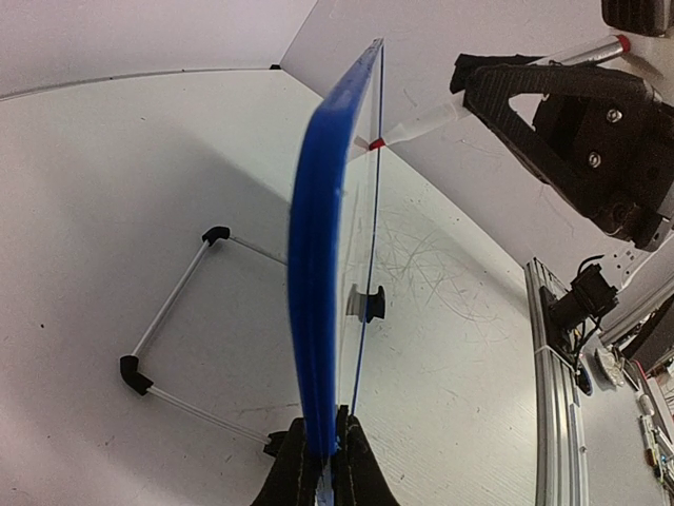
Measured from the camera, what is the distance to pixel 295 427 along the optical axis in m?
0.082

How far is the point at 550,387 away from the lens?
42.0 centimetres

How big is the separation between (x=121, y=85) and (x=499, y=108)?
0.456 metres

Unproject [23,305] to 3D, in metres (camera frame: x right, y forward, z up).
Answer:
(-0.193, 0.168, -0.037)

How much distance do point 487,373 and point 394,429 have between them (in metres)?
0.178

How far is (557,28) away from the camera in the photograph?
1.698 ft

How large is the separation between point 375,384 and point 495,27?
0.688 m

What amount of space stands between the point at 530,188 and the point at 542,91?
0.666 metres

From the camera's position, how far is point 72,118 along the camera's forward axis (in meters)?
0.298

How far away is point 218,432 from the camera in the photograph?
192mm

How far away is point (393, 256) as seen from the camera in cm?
44.3

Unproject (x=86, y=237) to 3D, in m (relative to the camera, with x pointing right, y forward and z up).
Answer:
(-0.182, 0.228, 0.007)

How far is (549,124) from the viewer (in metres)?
0.141

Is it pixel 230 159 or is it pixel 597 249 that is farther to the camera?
pixel 597 249

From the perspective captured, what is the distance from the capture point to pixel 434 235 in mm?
554

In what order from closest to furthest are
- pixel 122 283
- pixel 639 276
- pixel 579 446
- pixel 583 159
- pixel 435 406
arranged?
pixel 583 159 < pixel 122 283 < pixel 435 406 < pixel 579 446 < pixel 639 276

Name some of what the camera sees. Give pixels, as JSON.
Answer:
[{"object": "wire stand", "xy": [165, 308]}]

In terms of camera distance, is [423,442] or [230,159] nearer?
[423,442]
